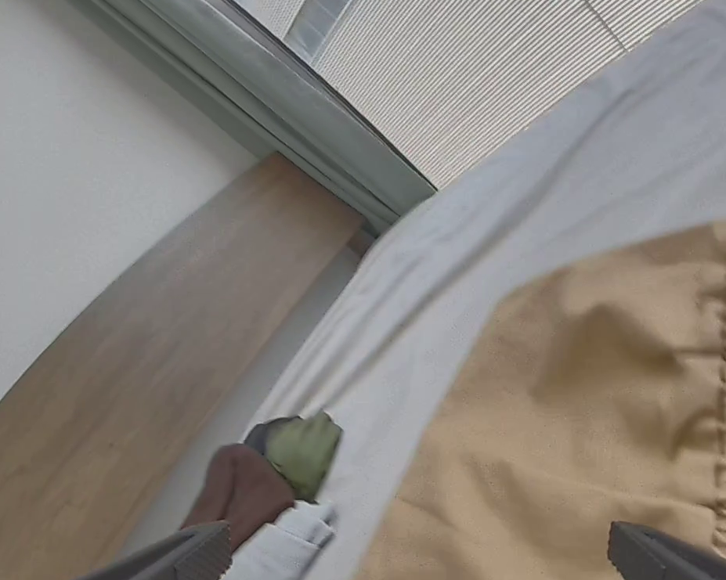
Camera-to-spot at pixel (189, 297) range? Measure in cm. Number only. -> 101.4
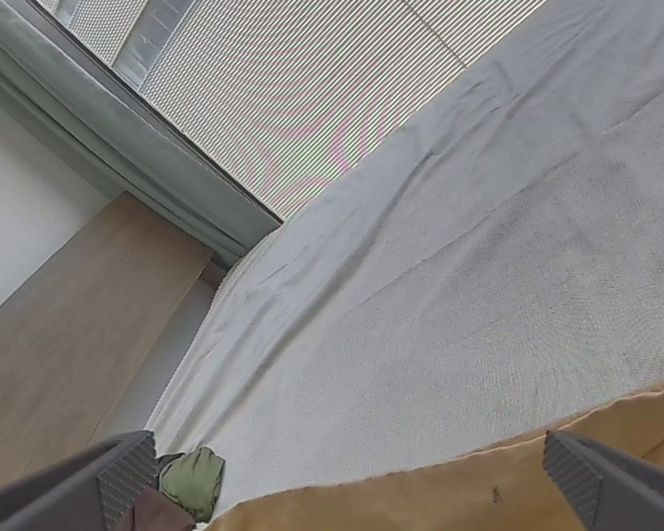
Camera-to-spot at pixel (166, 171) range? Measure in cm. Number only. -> 127.1
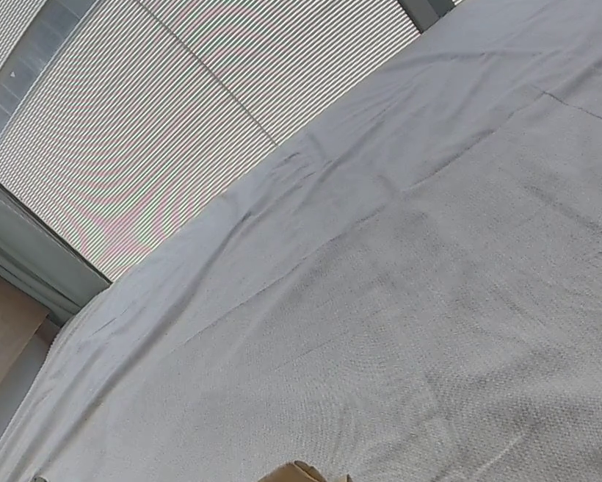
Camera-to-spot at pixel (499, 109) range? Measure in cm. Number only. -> 46.2
